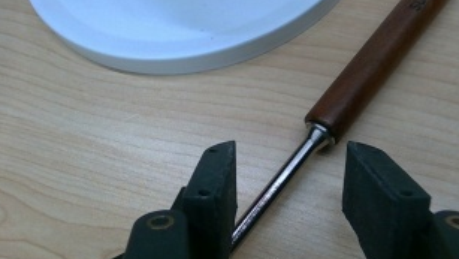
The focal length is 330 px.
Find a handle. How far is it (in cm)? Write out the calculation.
Location: (335, 111)
Opposite edges: (375, 33), (403, 56)
Apparent size = √((403 − 375)² + (56 − 33)²) = 36 px
Actual size ≈ 1.5 cm
Depth = focal length × actual size / apparent size = 330 × 1.5 / 36 = 13.8 cm
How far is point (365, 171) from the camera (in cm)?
8.3
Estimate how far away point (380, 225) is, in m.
0.076
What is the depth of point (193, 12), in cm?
16.3
